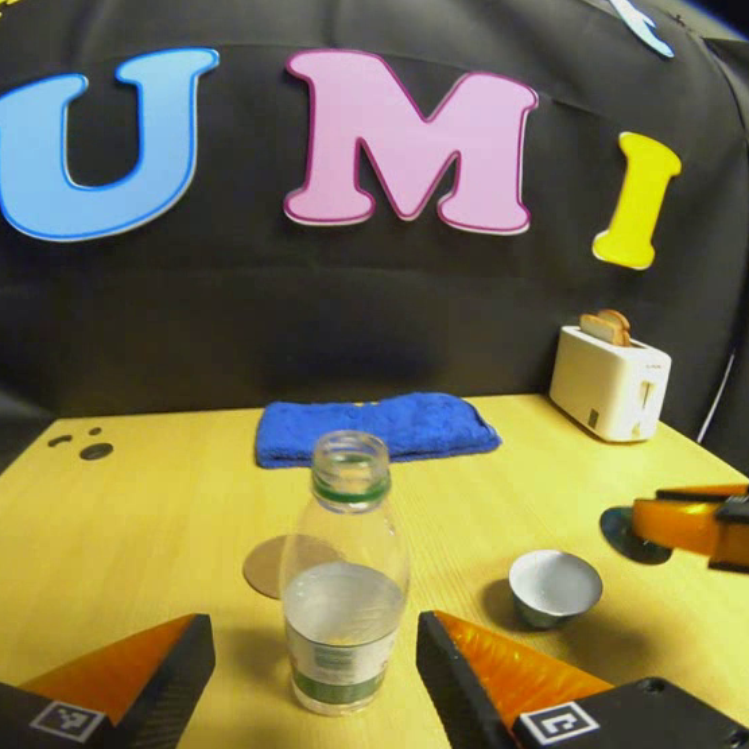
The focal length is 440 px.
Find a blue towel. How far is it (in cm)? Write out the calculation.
Pixel: (430, 426)
Endpoints: (256, 438), (485, 421)
Span in pixels = sqrt((485 - 256)^2 + (438 - 421)^2) = 230 px
Physical span ≈ 32.2 cm
Distance = focal length * physical span / span in pixels = 440 * 32.2 / 230 = 61.6 cm
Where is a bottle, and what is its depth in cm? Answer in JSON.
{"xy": [346, 581], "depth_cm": 16.3}
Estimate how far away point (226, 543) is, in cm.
40.8
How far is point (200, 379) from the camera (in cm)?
63.1
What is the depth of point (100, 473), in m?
0.52
